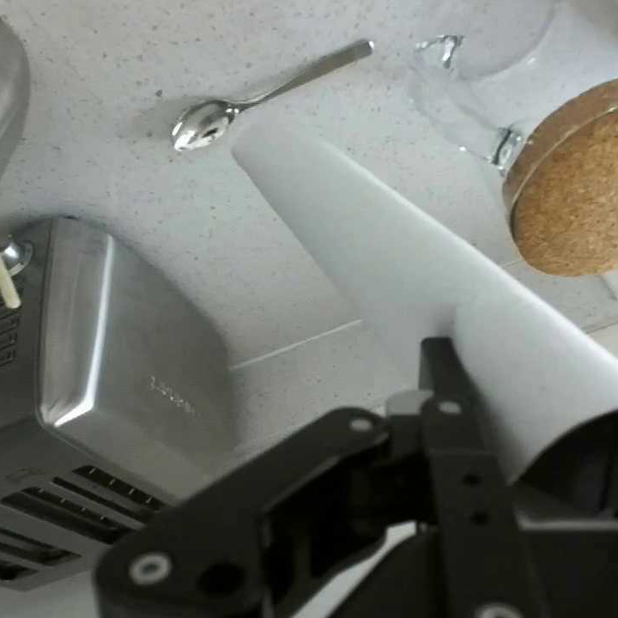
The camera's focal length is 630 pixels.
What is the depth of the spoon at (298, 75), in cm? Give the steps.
True size ≈ 15.9 cm
Opposite edges: (173, 139), (370, 40)
Apparent size = √((370 - 173)² + (139 - 40)²) = 220 px
Distance from the camera = focal length × true size / apparent size = 630 × 15.9 / 220 = 45.5 cm
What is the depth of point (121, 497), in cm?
50.2
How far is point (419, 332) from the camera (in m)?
0.170
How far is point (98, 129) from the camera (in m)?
0.467
